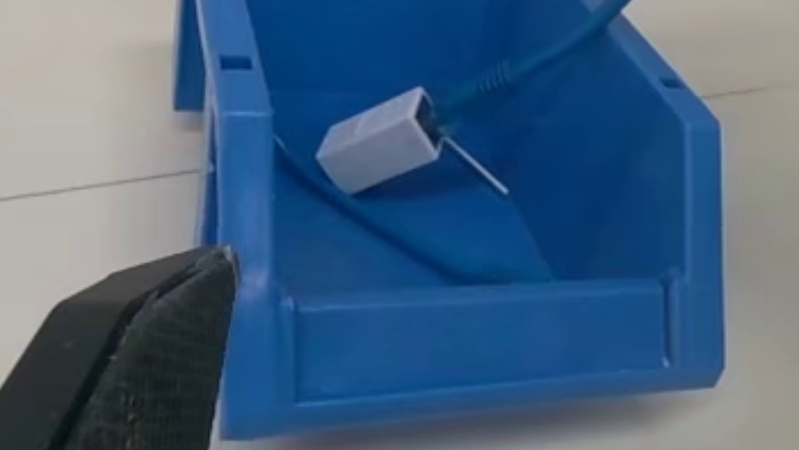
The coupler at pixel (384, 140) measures 1 inch across.
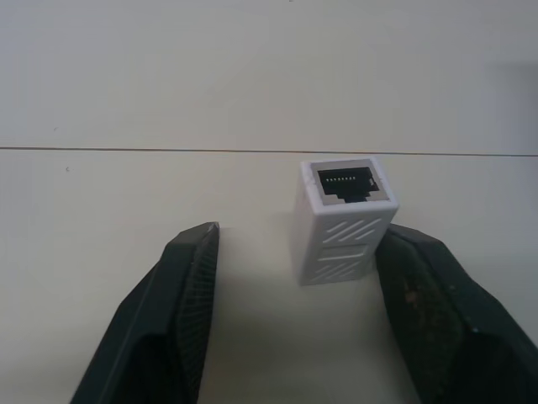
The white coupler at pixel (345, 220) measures 1 inch across.
